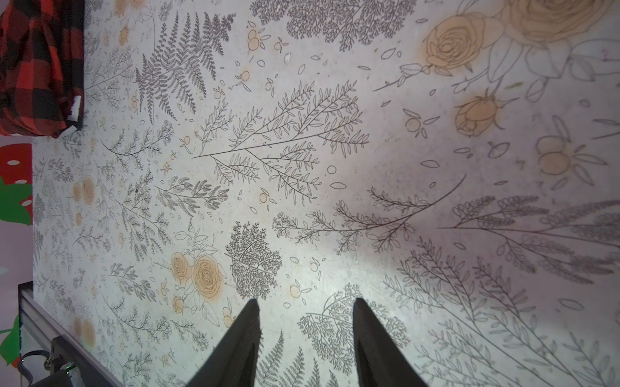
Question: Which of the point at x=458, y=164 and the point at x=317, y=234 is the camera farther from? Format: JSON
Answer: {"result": "point at x=317, y=234"}

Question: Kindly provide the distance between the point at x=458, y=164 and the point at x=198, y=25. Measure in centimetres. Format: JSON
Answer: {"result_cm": 24.5}

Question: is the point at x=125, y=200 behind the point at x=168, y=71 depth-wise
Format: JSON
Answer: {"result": true}

